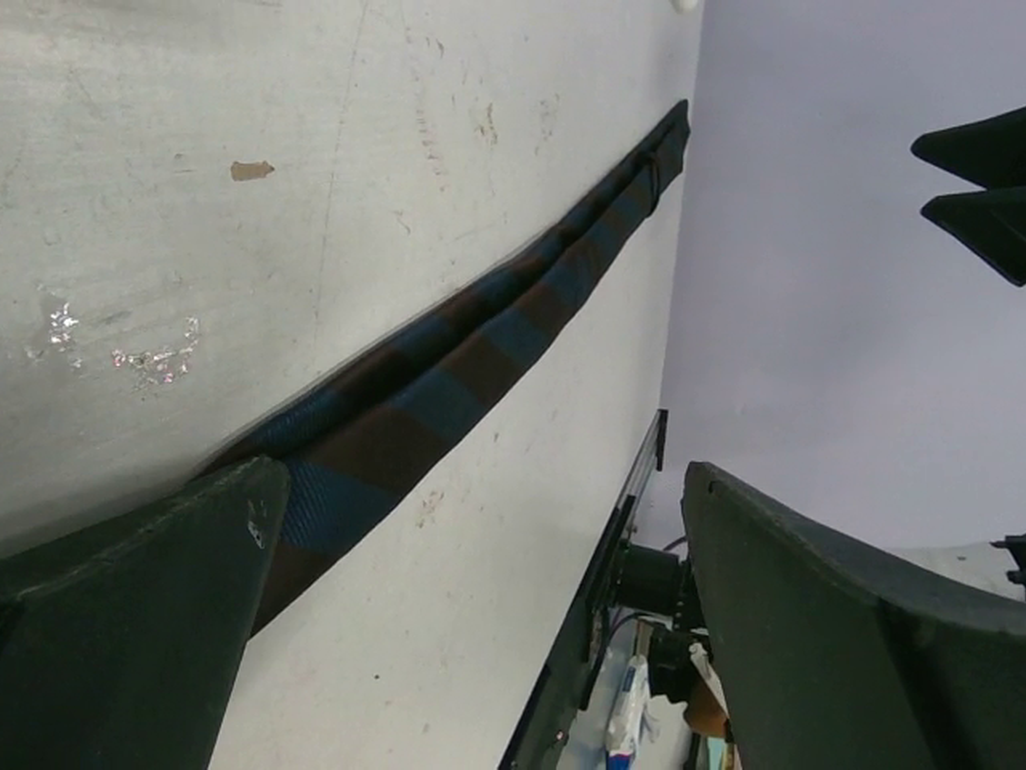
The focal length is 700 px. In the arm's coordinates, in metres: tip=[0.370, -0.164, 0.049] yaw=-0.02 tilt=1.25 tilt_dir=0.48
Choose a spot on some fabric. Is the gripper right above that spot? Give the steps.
Fabric: at (364, 433)
Where the gripper would land: (305, 437)
Gap right in the picture ~ 0.019 m
Gap up in the picture ~ -0.008 m
Picture right, in the arm's axes = (cos(yaw), sin(yaw)) = (cos(-0.02), sin(-0.02)) = (1.000, -0.020)
Picture up, in the arm's axes = (-sin(yaw), cos(yaw)) = (0.020, 1.000)
Move = gap right * picture right + gap up * picture up = 0.019 * (1.000, -0.020) + (-0.008) * (0.020, 1.000) = (0.019, -0.008) m
Target = tip + move = (0.370, -0.164) + (0.019, -0.008) = (0.389, -0.172) m
Length of the move = sqrt(0.019**2 + (-0.008)**2) = 0.021 m
Lined up (within 0.02 m)? 0.021 >= 0.02, so no
